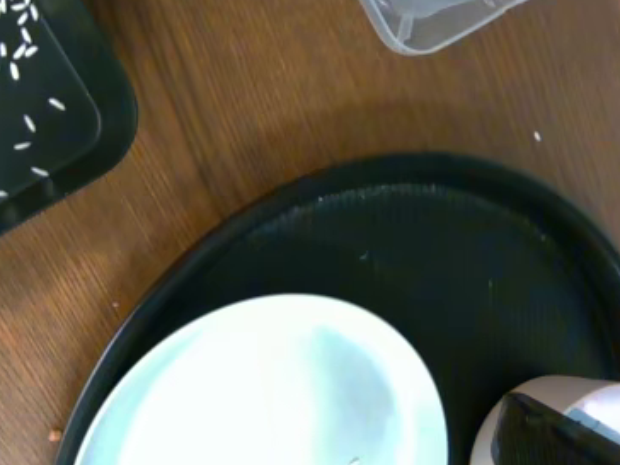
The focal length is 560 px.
Prompt: need distance the white plate at (264, 418) to the shallow black box at (53, 162)
Response: 15.3cm

Prompt: Let me check the distance from the point at (256, 210) to the point at (452, 249).
Response: 11.6cm

Prompt: Determine whether the white plate at (264, 418) or the shallow black box at (53, 162) is closer to the camera.
Response: The shallow black box

Prompt: What is the distance between the camera and the point at (326, 450)?
Response: 28.3cm

Prompt: Who is nearer to the camera, the point at (183, 70) or the point at (579, 305)?
Response: The point at (183, 70)

